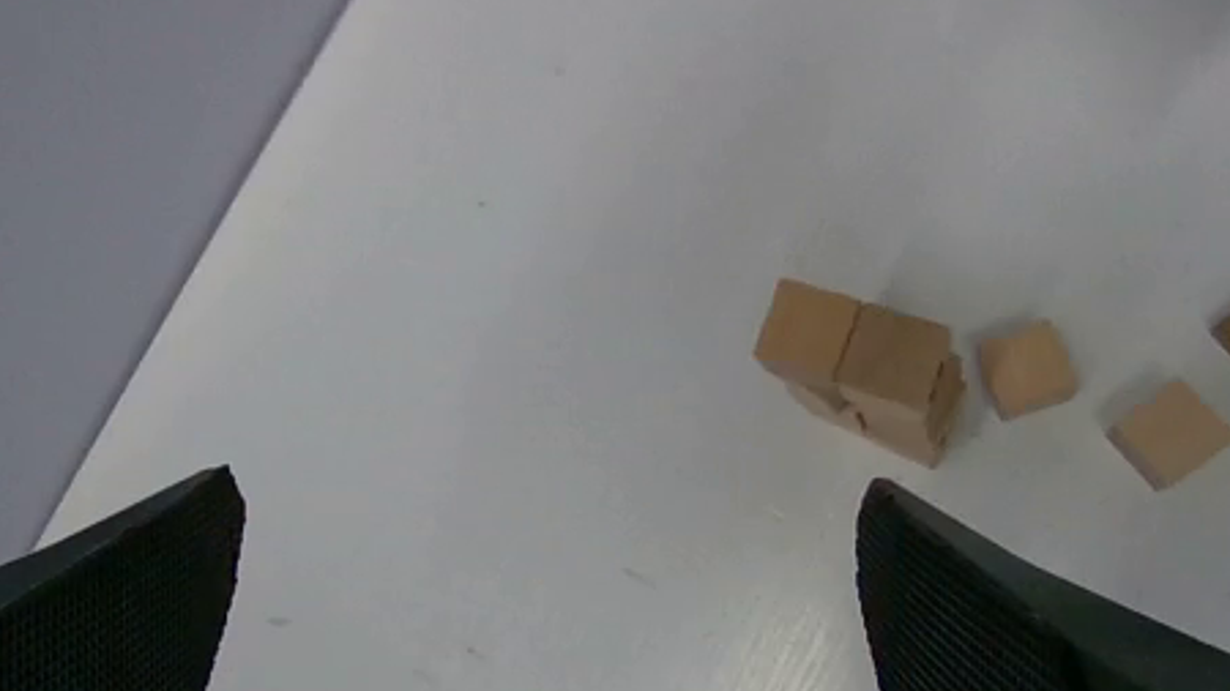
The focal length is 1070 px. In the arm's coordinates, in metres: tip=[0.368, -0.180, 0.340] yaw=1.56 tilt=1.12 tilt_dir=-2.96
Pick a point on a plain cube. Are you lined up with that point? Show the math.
Plain cube: at (1029, 372)
Going straight down, the gripper lands at: (858, 561)
Error right in the picture ≈ 0.072 m
Error up in the picture ≈ 0.074 m
Picture right, in the arm's axes = (cos(yaw), sin(yaw)) = (cos(1.56), sin(1.56)) = (0.011, 1.000)
Picture up, in the arm's axes = (-sin(yaw), cos(yaw)) = (-1.000, 0.011)
Move = error right × picture right + error up × picture up = 0.072 × (0.011, 1.000) + 0.074 × (-1.000, 0.011) = (-0.073, 0.073) m
Goal = tip + move = (0.368, -0.180) + (-0.073, 0.073) = (0.295, -0.107) m
Length of the move = √((-0.073)² + 0.073²) = 0.103 m
Lined up (within 0.02 m)? 0.103 ≥ 0.02, so no
